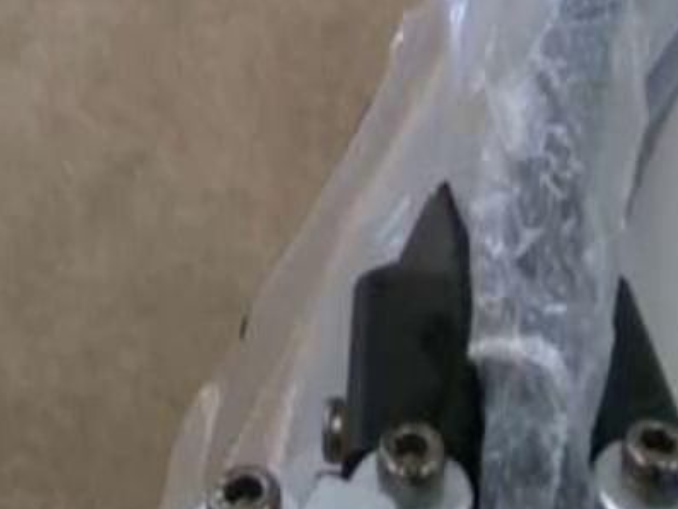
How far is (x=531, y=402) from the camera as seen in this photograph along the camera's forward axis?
98 millimetres

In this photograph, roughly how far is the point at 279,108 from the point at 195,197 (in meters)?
0.080

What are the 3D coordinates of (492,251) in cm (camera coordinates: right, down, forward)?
(2.0, 0.0, 10.6)

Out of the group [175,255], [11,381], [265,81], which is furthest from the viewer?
[265,81]

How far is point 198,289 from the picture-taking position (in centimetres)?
48.7

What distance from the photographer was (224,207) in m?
0.517

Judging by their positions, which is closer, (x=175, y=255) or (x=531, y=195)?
(x=531, y=195)

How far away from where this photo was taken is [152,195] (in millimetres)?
515

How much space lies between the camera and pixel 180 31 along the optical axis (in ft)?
1.922

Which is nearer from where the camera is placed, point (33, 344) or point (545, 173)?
point (545, 173)

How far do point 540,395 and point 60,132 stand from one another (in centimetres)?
47.9

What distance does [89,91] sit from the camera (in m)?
0.550

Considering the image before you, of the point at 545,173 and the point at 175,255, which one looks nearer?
the point at 545,173

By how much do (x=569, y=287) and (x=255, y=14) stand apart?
0.525 meters

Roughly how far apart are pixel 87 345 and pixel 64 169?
0.098m

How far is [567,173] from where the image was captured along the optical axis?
0.106 meters

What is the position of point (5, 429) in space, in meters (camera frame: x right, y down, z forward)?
(-0.169, 0.067, 0.435)

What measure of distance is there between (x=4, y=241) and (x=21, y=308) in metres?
0.037

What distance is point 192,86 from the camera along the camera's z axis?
56.2cm

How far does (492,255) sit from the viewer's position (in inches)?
4.15

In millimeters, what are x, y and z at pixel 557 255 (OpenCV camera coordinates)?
(28, 0, 103)

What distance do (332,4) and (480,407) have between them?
540 millimetres

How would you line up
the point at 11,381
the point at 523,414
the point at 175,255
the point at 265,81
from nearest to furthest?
the point at 523,414 < the point at 11,381 < the point at 175,255 < the point at 265,81
